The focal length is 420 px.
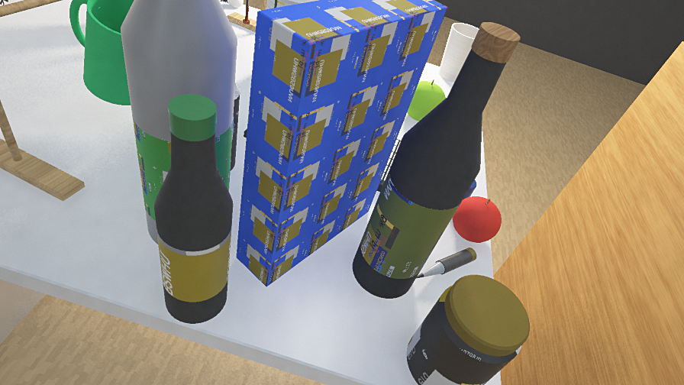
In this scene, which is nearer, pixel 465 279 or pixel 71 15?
pixel 465 279

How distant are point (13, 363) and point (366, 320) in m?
0.988

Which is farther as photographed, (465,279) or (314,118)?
(465,279)

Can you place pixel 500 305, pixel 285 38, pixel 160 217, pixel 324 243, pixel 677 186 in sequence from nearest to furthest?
1. pixel 285 38
2. pixel 160 217
3. pixel 500 305
4. pixel 324 243
5. pixel 677 186

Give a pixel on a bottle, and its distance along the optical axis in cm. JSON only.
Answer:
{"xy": [431, 173], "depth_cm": 35.6}

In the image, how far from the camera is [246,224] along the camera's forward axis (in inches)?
16.81

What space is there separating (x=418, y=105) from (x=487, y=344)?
48.3 cm

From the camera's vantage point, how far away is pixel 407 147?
369mm

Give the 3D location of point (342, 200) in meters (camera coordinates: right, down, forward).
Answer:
(0.000, 0.009, 0.475)

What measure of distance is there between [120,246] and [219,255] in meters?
0.167

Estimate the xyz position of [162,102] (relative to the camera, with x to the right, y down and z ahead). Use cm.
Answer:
(-14.2, -7.1, 33.4)

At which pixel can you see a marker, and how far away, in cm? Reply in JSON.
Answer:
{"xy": [450, 263], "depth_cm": 52.0}

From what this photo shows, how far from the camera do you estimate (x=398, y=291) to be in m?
0.475

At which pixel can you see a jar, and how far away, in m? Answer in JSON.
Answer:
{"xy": [468, 334], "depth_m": 0.340}

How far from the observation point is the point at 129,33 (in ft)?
1.019

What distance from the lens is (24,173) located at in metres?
0.478

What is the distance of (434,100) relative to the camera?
72.9 cm

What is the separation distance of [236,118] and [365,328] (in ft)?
0.951

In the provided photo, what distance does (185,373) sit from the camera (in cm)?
105.0

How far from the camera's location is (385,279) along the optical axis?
1.504 feet

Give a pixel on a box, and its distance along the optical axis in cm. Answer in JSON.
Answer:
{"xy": [324, 119], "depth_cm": 33.9}
